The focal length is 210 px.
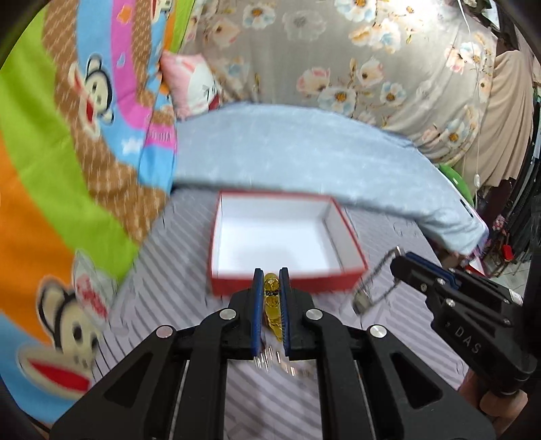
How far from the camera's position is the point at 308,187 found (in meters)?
0.485

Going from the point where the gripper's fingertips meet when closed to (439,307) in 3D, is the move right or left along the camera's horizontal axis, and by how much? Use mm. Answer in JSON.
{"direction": "right", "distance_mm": 94}

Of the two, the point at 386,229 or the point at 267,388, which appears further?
the point at 386,229

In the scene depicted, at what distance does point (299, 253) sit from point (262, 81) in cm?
100.3

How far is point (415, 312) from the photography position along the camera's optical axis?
0.288 m

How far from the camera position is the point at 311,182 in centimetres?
50.4

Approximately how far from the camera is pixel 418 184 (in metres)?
0.650

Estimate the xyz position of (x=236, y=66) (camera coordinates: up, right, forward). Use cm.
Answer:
(82.2, -18.2, 88.6)

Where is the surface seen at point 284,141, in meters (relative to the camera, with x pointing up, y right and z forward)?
(0.275, 0.049, 0.692)

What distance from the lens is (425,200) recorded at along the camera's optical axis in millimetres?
560

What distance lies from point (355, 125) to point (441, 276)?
1.145m

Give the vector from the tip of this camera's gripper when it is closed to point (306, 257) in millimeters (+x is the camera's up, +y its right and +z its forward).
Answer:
(-33, 66, 237)

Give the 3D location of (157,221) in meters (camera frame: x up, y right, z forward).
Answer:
(-0.002, -0.236, 0.388)

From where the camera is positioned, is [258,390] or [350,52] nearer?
[258,390]

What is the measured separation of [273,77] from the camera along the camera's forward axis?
0.931 meters

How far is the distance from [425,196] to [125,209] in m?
0.900

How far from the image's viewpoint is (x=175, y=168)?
0.473 meters

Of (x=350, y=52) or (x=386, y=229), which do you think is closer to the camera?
(x=386, y=229)

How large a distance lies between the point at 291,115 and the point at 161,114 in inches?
25.40

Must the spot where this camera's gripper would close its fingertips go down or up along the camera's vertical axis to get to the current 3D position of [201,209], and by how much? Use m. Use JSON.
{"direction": "up", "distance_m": 0.059}

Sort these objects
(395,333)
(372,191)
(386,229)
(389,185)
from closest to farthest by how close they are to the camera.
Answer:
(395,333) < (386,229) < (372,191) < (389,185)

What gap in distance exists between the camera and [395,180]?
24.45 inches

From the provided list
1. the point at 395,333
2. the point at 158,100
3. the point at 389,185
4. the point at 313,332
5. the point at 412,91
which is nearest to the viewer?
the point at 313,332

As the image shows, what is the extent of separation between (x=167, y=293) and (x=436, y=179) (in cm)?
114.9

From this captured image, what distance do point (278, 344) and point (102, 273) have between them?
27.5 cm

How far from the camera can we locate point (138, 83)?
17.90 inches

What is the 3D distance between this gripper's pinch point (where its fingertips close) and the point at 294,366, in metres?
0.187
